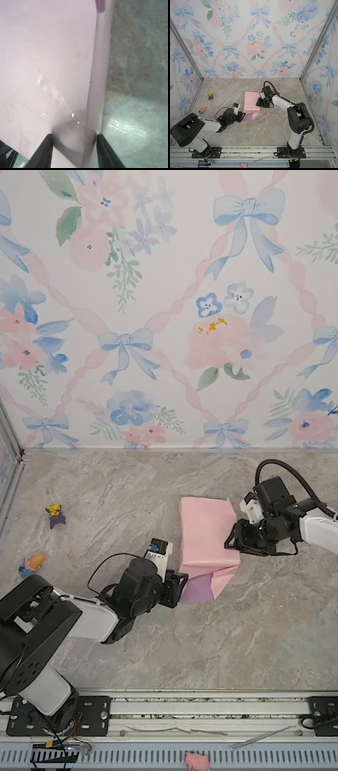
The horizontal offset in the image from the tool tip to the paper seen at (39,52) is 2.4 cm to the left.
The paper seen at (39,52) lies ahead of the gripper tips, along the gripper axis, by 1.2 cm.
